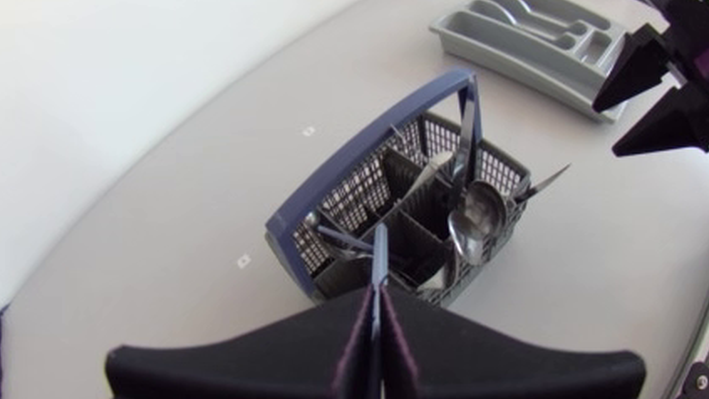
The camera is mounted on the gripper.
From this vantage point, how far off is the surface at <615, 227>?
390 millimetres

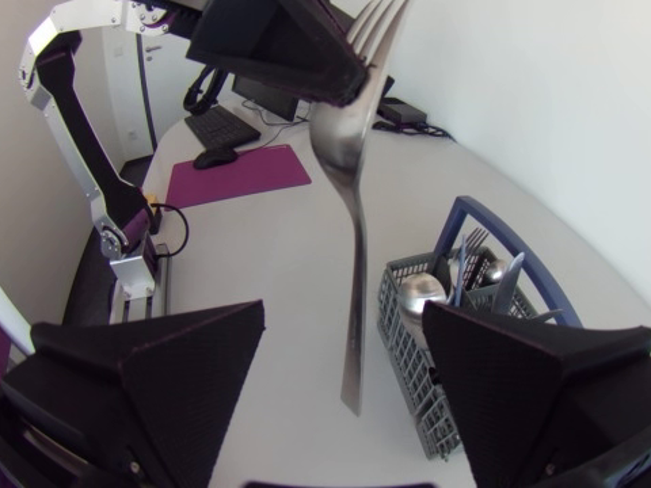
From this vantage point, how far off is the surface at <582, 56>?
424 millimetres

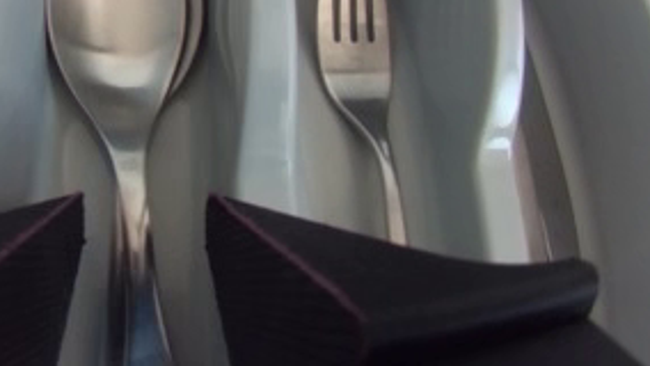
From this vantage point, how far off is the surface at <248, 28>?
109 millimetres

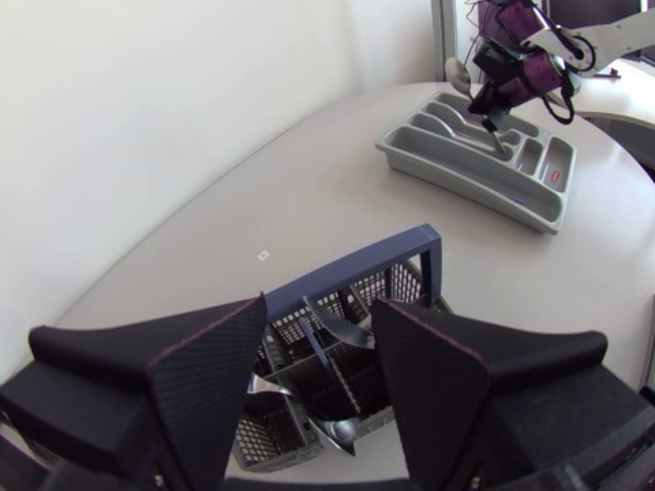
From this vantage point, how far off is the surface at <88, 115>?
396 millimetres

